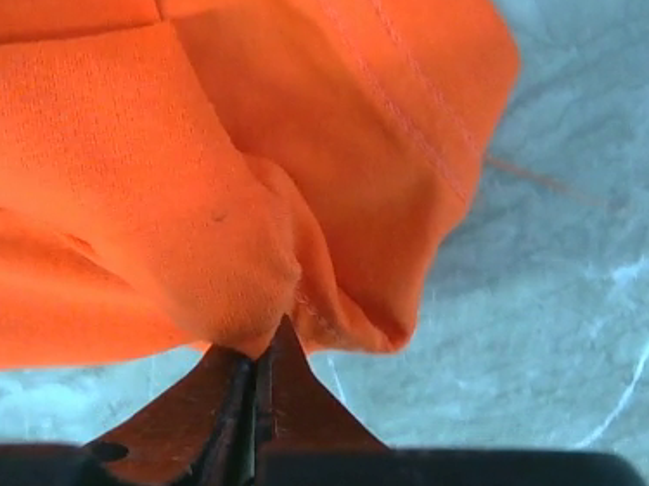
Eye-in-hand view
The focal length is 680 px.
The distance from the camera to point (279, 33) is one hundred thirty-two millimetres.
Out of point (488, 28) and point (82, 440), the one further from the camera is point (82, 440).
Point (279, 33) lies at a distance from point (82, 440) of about one hundred twenty-one millimetres.
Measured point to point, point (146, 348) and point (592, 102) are one hundred twelve millimetres apart.
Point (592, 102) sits one hundred forty-eight millimetres from the camera.
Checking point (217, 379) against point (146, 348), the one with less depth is point (217, 379).
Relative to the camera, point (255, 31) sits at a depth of one hundred thirty-two millimetres.
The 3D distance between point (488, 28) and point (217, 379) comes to eighty-six millimetres.
